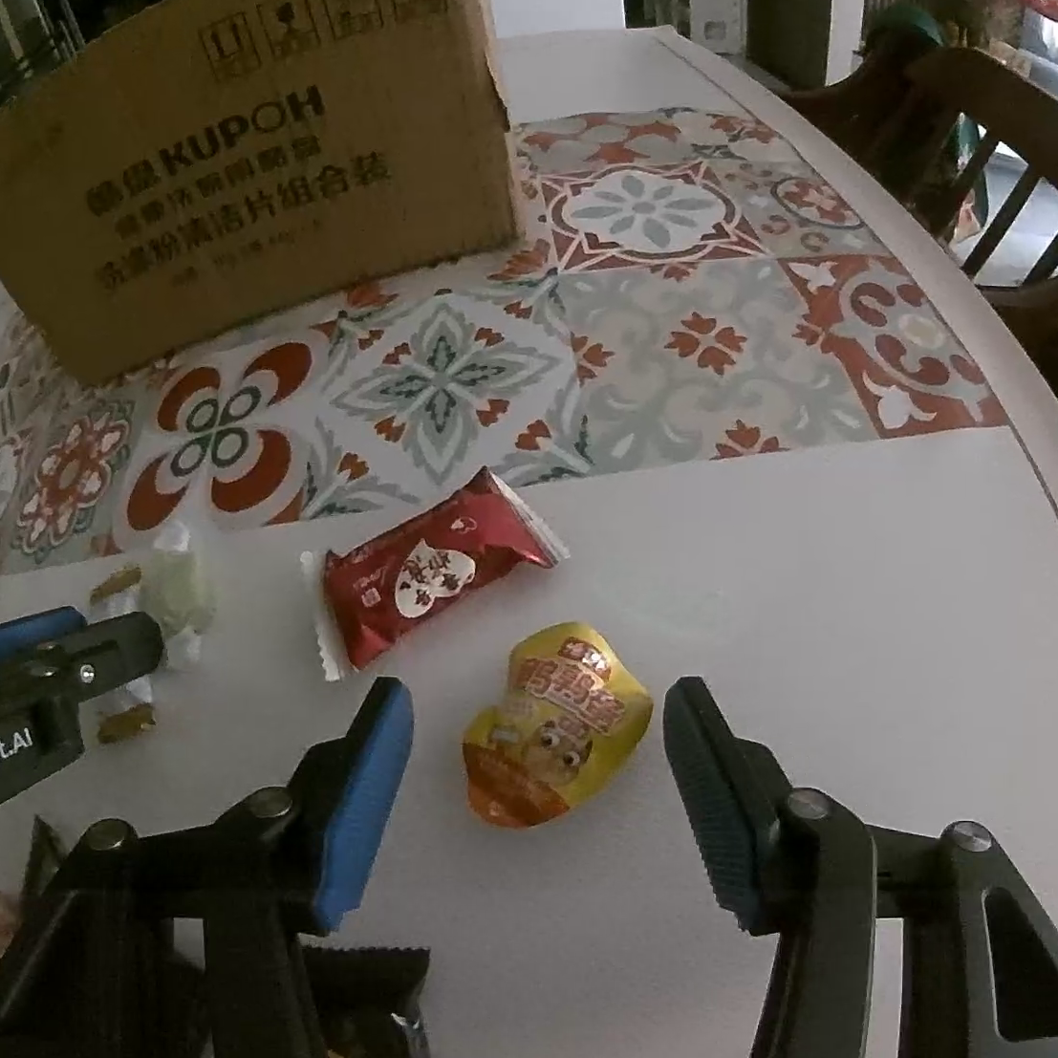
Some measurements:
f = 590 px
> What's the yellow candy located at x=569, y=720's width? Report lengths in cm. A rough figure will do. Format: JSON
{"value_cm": 3}
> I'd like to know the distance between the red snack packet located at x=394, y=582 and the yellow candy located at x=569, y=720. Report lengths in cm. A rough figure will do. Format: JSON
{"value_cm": 5}
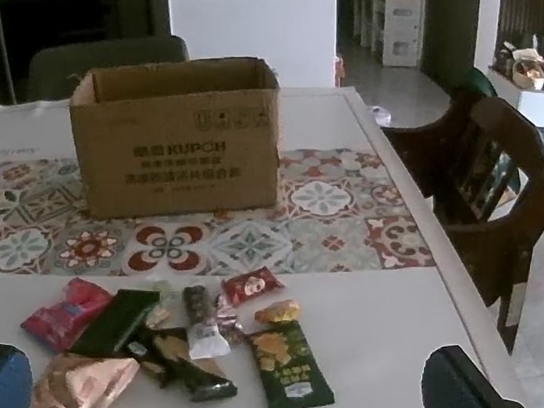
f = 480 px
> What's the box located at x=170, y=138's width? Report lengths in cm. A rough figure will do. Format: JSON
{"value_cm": 22}
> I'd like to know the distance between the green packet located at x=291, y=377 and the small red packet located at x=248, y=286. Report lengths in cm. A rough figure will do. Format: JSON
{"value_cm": 11}
